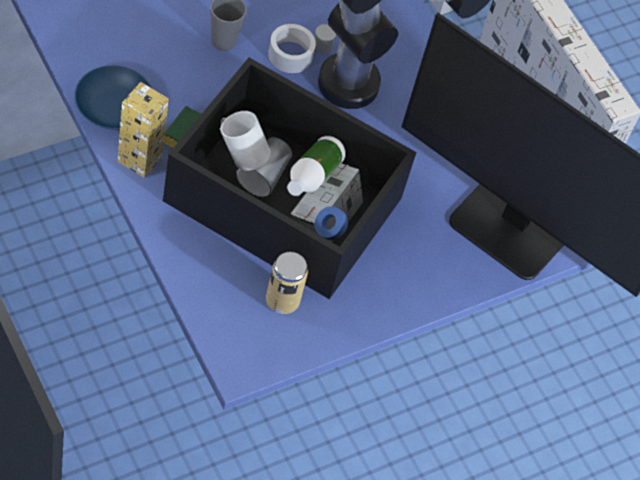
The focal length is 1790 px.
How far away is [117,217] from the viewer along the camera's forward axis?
4.730 metres

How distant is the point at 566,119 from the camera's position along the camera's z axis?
11.140ft

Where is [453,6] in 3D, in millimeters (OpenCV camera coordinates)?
(280, -490, 3763)

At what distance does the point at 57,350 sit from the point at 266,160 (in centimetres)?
111.7

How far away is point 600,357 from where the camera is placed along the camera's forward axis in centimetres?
471.1

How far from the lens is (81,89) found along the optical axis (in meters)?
3.753

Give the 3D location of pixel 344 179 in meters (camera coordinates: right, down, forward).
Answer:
(0.049, -0.122, 3.619)

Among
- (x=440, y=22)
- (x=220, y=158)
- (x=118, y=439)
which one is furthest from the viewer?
(x=118, y=439)

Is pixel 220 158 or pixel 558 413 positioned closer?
pixel 220 158

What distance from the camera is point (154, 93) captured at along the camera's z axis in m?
3.547

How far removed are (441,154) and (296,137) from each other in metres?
0.307

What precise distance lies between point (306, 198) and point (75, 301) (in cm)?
117.3

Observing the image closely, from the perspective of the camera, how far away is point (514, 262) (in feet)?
12.115

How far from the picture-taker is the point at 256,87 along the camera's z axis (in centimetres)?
371.5

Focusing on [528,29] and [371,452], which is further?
[528,29]

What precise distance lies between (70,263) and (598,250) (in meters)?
1.592

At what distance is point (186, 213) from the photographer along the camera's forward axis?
11.963ft
